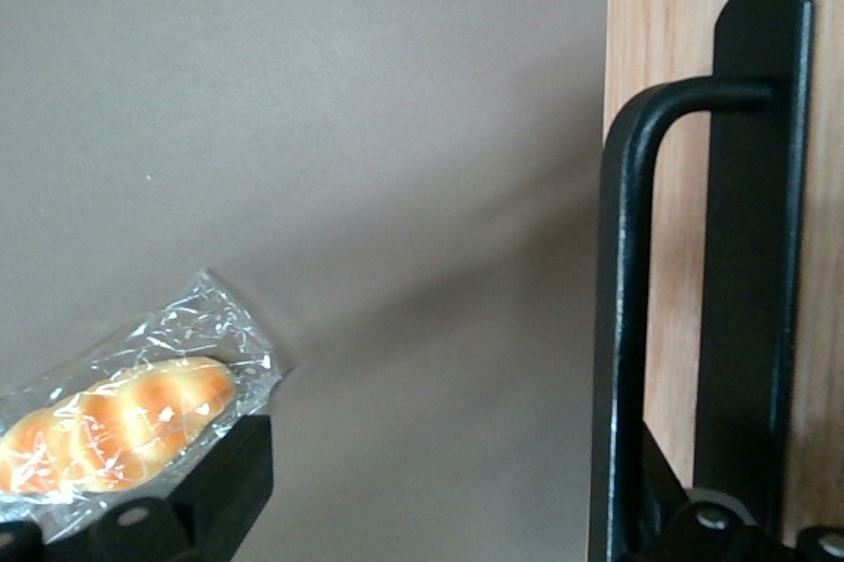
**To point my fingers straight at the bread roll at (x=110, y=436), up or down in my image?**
Down

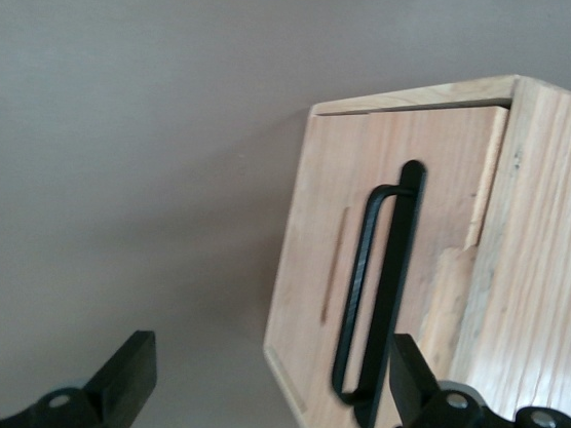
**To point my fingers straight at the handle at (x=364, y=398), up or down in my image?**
Down

